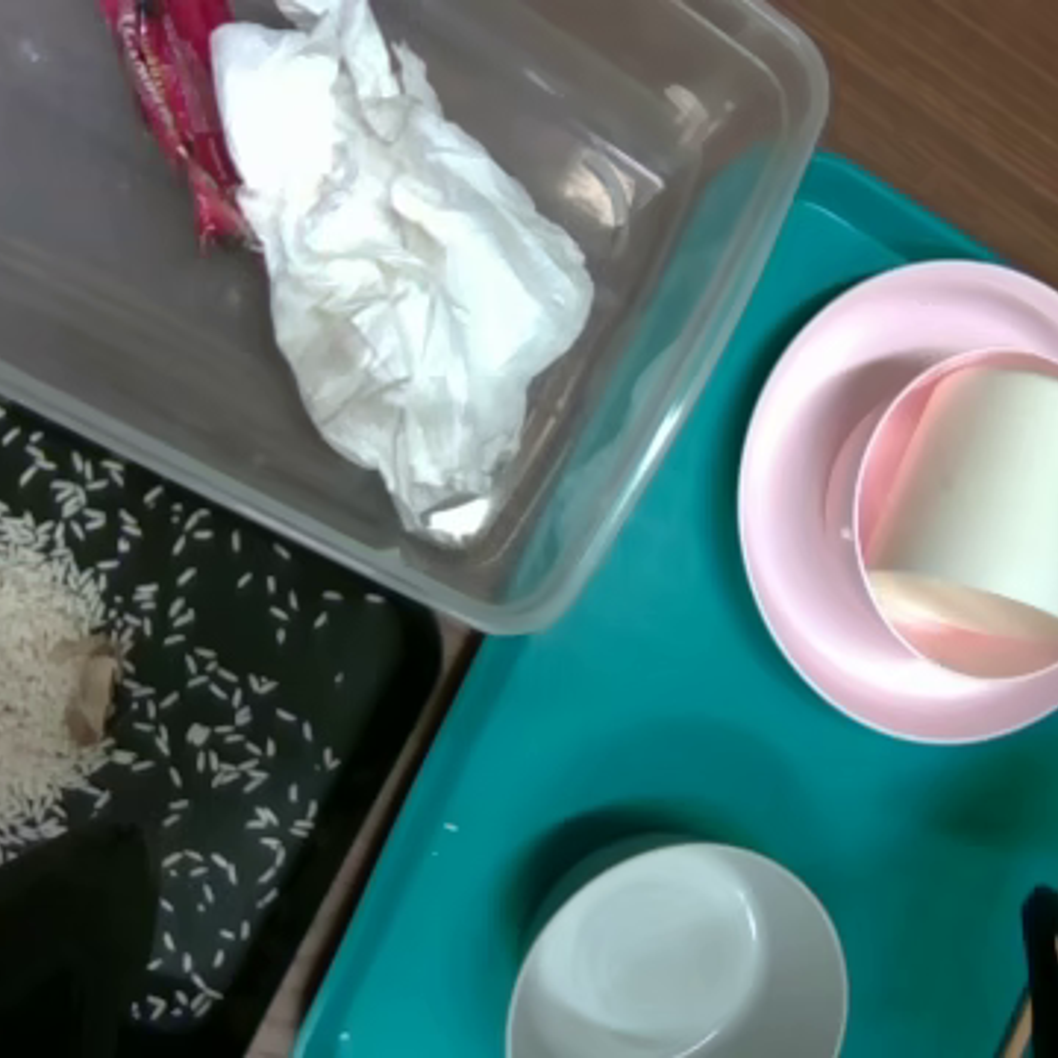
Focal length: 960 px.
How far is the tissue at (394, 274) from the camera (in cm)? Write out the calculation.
True size ≈ 13.9 cm
Opposite edges: (215, 63), (521, 424)
Size in the image = √((521 - 215)² + (424 - 63)²) = 473 px
Depth = focal length · true size / size in the image = 960 · 13.9 / 473 = 28.2 cm
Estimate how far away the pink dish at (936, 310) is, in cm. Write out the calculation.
True size ≈ 18.8 cm
Opposite edges: (949, 263), (949, 742)
Size in the image = 742 - 263 = 479 px
Depth = focal length · true size / size in the image = 960 · 18.8 / 479 = 37.7 cm
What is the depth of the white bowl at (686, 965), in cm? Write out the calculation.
True size ≈ 11.4 cm
Opposite edges: (533, 950), (839, 950)
Size in the image = 839 - 533 = 306 px
Depth = focal length · true size / size in the image = 960 · 11.4 / 306 = 35.8 cm
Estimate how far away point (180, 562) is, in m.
0.317
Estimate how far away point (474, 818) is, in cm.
34.7
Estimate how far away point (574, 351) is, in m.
0.341
